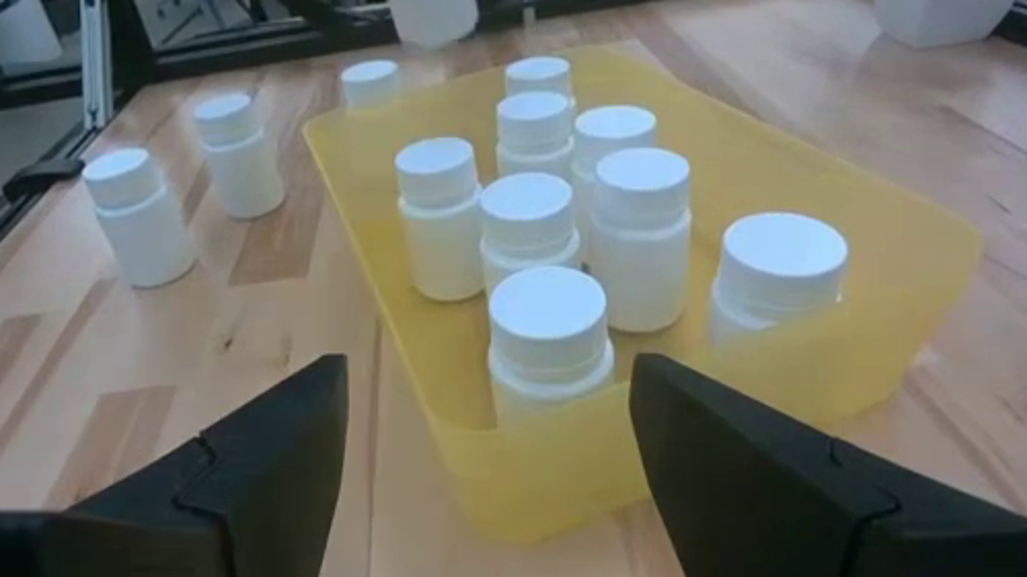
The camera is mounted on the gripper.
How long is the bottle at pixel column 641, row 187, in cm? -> ~7.6 centimeters
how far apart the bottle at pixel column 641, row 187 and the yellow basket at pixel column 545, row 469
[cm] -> ~11.5 centimeters
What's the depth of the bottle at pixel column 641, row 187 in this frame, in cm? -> ~25.0 centimeters
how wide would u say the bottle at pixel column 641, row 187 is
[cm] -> ~3.7 centimeters
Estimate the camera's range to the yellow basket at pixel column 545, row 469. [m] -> ~0.192 meters
